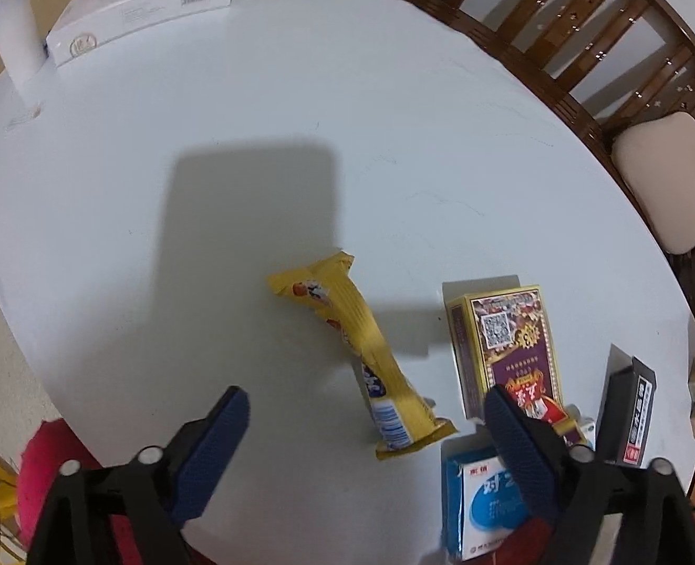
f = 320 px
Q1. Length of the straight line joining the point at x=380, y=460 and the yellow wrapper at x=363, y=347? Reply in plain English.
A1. The estimated distance from the yellow wrapper at x=363, y=347 to the point at x=380, y=460 is 6.5cm.

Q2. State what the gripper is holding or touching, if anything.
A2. Nothing clearly held

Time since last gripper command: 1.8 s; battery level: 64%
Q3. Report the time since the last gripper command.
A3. 1.8 s

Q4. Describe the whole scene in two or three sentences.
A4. A white tabletop with a curved edge holds a yellow snack-style packet near the middle and several small printed boxes towards the lower right. A brown slatted chair with a beige cushion stands beyond the table at the top right. Dark gripper fingers reach in from the bottom, and shadows fall across the tabletop.

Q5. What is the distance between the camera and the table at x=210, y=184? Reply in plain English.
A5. The table at x=210, y=184 lies at roughly 16.6cm from the camera.

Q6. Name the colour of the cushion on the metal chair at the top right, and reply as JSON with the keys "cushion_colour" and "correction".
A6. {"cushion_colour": "beige", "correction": "The chair looks like brown wood, not metal."}

